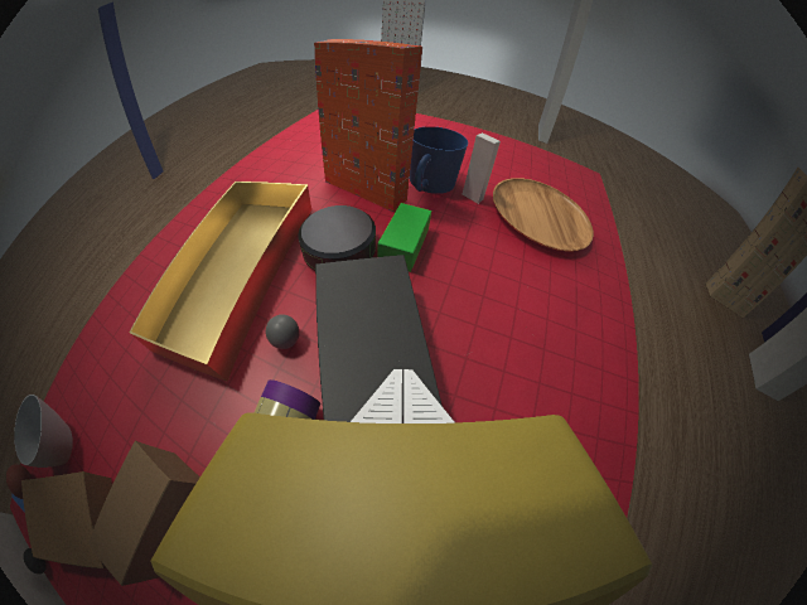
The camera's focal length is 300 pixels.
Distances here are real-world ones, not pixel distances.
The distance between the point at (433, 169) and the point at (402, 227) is 12.0 cm.
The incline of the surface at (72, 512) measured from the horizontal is 0°.
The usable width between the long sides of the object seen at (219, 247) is 11.0 cm.
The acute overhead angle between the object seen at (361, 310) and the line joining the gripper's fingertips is 79°.
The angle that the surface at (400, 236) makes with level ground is 0°.
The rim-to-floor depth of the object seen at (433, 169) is 7.2 cm.
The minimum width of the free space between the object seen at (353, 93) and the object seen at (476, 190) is 8.5 cm.
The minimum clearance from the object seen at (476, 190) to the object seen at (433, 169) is 1.2 cm.
